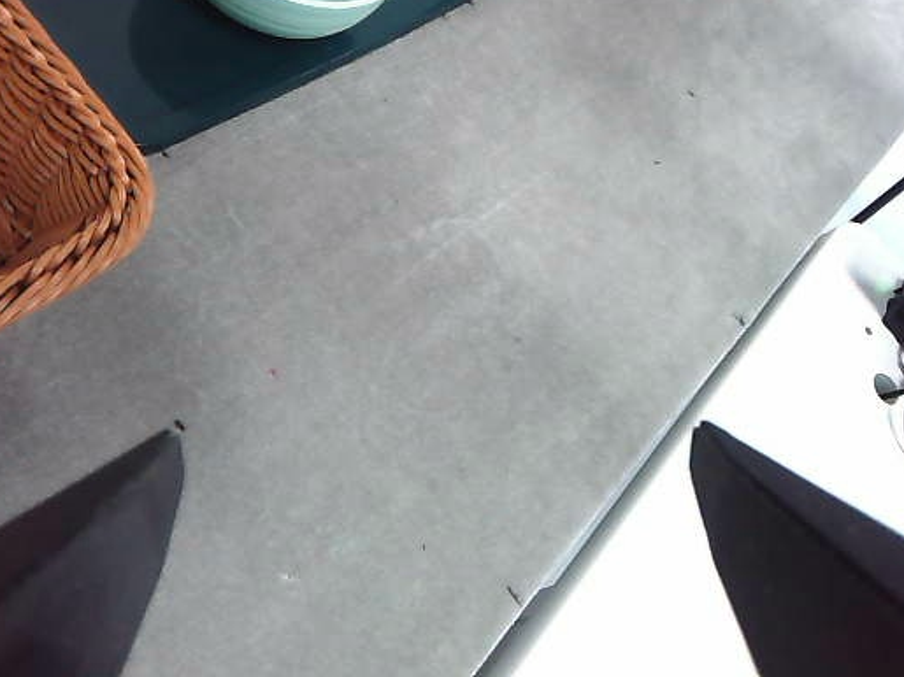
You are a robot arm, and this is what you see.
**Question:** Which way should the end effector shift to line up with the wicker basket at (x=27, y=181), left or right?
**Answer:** My answer: left.

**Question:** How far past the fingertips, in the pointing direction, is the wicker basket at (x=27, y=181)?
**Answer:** 190mm.

